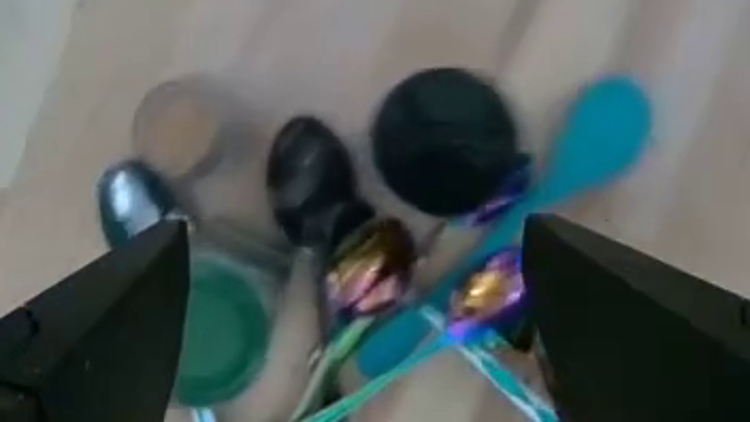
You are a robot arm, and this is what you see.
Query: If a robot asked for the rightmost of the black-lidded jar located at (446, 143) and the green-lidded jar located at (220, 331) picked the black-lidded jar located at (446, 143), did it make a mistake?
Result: No
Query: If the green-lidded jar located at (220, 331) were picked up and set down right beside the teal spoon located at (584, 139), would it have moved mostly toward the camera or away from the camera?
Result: Away from the camera
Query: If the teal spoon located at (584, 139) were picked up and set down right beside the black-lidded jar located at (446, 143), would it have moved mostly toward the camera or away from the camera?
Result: Toward the camera
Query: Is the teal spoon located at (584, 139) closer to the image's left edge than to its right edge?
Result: No
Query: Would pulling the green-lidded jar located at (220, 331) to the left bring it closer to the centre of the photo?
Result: No
